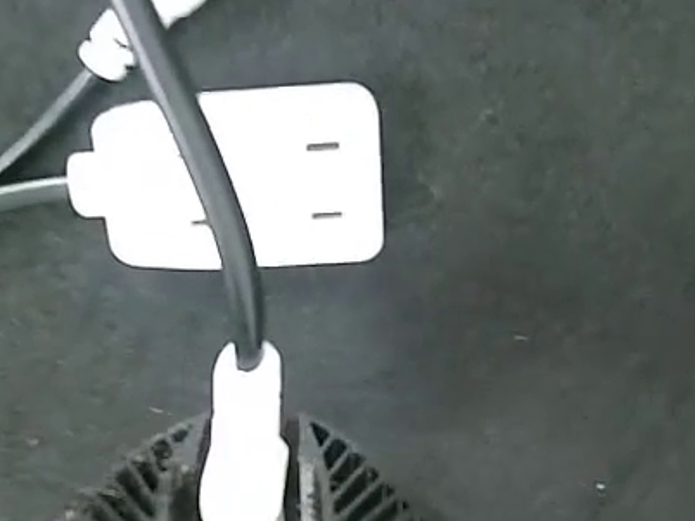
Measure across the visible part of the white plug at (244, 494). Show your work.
Actual span ≈ 1.3 cm
Opposite edges: (199, 489), (283, 500)
Span in pixels = √((283 - 199)² + (500 - 489)²) = 85 px
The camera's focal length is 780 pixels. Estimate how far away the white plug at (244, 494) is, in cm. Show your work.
Distance from the camera = focal length · actual span / span in pixels = 780 · 1.3 / 85 = 11.9 cm
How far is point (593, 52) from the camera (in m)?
0.15
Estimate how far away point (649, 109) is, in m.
0.15
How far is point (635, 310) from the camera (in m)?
0.16
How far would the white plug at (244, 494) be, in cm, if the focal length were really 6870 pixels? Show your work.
Distance from the camera = focal length · actual span / span in pixels = 6870 · 1.3 / 85 = 105.1 cm
